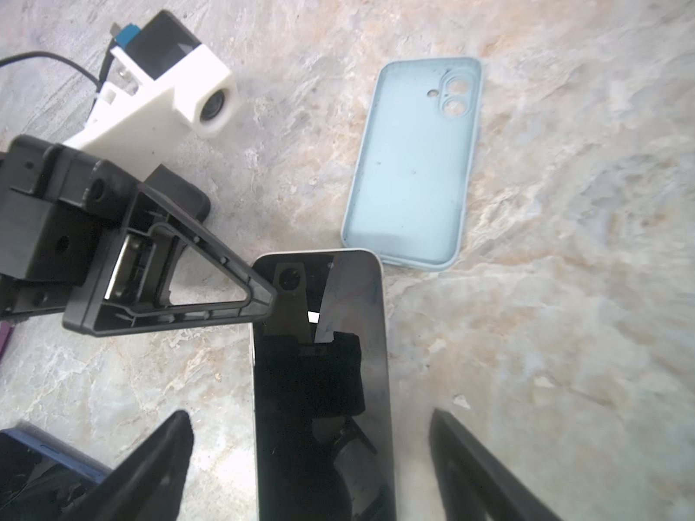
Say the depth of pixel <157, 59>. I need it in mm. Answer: 130 mm from the camera.
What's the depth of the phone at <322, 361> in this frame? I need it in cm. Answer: Maybe 16.4 cm.
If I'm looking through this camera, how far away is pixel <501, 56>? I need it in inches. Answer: The camera is 9.1 in from pixel <501, 56>.
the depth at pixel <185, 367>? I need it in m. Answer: Roughly 0.198 m.
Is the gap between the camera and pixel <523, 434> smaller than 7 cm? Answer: No
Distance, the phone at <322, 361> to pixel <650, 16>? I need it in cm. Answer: 30.0 cm
